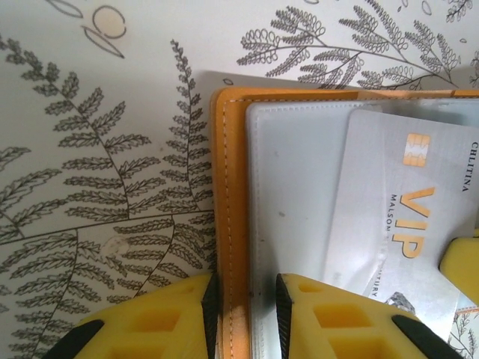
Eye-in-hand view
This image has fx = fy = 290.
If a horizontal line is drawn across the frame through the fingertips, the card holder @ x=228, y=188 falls above it.
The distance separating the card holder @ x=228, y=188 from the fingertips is 0.034 m.
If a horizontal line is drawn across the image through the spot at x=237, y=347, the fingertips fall above it.
